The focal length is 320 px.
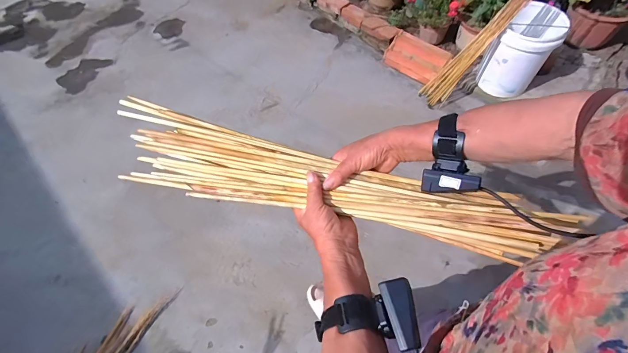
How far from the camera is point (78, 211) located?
1.489m

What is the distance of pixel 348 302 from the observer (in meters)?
0.339

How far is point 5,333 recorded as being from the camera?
4.010 feet

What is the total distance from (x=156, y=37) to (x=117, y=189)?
1.309 metres

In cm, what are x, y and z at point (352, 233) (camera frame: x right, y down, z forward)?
(4.9, 7.4, 41.9)

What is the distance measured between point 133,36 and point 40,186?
4.073ft

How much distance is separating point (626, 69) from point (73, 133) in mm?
3149

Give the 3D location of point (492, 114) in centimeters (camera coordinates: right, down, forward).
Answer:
(19.9, -6.9, 36.1)

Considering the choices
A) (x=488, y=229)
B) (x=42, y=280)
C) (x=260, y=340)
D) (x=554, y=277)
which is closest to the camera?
(x=554, y=277)

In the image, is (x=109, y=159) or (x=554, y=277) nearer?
(x=554, y=277)

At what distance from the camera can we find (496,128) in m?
0.359

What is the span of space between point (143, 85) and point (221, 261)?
51.17 inches

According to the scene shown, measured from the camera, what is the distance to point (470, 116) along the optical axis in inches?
14.90

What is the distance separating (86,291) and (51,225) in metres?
0.409

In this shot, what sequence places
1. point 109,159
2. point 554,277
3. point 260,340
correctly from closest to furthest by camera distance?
1. point 554,277
2. point 260,340
3. point 109,159

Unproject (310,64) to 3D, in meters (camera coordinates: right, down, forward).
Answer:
(-0.022, -0.735, 2.125)

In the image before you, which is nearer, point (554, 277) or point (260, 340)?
point (554, 277)

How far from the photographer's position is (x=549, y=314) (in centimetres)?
21.1

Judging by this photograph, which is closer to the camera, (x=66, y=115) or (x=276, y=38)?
(x=66, y=115)

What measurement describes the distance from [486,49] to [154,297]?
190.0 centimetres

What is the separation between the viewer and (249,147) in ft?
1.510

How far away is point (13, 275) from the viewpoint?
1.334 m

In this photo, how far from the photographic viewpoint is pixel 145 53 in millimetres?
2159
